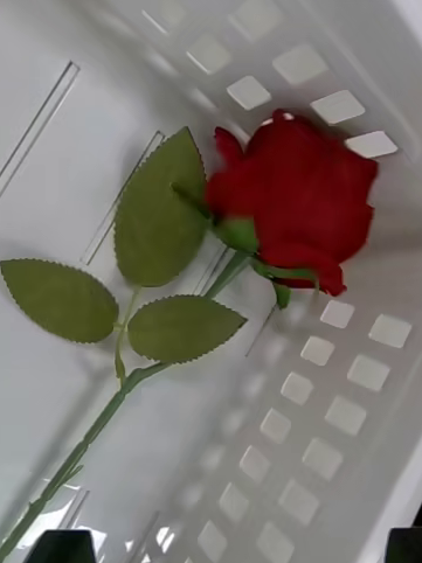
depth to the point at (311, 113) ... 210 mm
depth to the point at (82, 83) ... 213 mm
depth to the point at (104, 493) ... 240 mm
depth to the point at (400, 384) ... 215 mm
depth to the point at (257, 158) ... 206 mm
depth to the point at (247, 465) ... 258 mm
